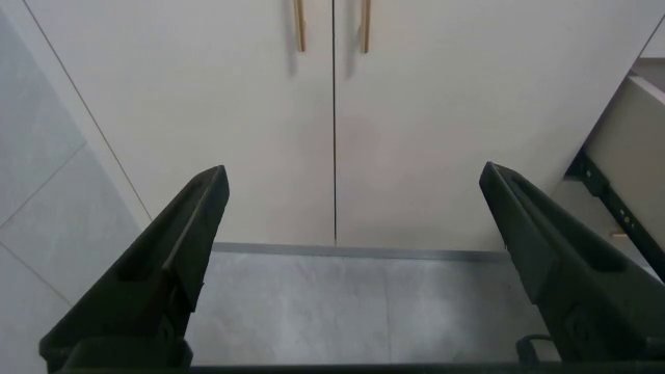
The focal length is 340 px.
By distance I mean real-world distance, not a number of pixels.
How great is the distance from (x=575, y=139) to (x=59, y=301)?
33.27 inches

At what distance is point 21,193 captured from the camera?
1.526 feet

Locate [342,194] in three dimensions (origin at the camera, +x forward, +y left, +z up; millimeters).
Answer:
(617, -20, -4)

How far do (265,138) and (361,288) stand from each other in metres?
0.429

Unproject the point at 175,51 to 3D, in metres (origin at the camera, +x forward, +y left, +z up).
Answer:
(0.446, 0.208, 0.188)

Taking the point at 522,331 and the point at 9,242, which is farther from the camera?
the point at 522,331

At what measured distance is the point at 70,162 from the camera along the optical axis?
539mm

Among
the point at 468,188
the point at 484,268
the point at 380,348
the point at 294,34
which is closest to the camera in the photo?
the point at 294,34

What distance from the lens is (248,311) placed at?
0.755m

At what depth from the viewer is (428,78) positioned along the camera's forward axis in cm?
45.1

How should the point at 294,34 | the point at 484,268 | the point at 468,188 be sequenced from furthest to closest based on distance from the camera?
the point at 484,268 > the point at 468,188 > the point at 294,34

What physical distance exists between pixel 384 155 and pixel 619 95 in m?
0.331

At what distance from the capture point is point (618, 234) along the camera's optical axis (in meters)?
0.618

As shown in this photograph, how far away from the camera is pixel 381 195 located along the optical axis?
61.3 centimetres

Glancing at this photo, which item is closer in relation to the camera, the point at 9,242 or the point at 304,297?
the point at 9,242

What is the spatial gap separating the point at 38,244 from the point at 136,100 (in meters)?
0.259

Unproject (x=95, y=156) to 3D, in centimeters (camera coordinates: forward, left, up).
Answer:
(58.7, 41.4, 6.4)

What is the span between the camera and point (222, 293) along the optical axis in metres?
0.788

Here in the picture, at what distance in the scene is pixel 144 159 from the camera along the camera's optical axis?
23.06 inches

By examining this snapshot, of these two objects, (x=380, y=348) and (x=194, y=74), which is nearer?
(x=194, y=74)

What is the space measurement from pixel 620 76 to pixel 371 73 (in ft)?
1.054

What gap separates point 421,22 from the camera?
40.2 centimetres

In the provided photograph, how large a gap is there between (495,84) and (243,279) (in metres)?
0.663
